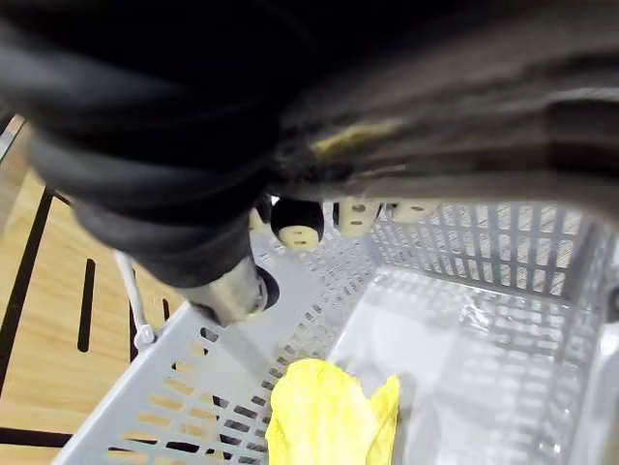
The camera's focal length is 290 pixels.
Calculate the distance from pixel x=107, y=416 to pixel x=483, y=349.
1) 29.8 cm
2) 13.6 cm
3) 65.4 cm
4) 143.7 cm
1
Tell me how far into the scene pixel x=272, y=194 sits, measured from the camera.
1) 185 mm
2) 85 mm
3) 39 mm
2
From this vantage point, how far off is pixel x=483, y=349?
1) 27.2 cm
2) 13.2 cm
1
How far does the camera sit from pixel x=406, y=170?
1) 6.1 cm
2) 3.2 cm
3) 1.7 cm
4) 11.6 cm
1
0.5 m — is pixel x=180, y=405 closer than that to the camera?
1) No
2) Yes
2
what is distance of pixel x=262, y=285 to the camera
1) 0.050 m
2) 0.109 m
2
